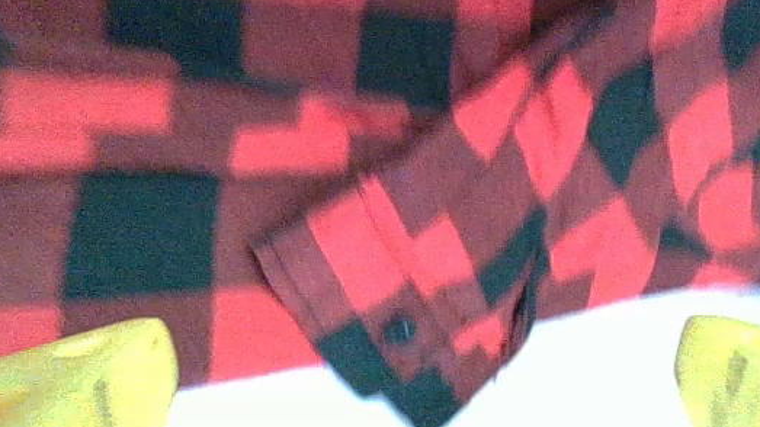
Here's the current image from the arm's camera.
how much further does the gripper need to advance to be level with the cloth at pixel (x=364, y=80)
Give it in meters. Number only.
0.113
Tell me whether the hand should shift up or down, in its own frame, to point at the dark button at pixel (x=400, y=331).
down
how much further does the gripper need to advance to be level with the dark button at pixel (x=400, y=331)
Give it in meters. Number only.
0.079
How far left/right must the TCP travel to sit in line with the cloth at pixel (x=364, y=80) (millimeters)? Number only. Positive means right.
-20
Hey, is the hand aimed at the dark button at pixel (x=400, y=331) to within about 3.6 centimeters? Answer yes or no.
No.
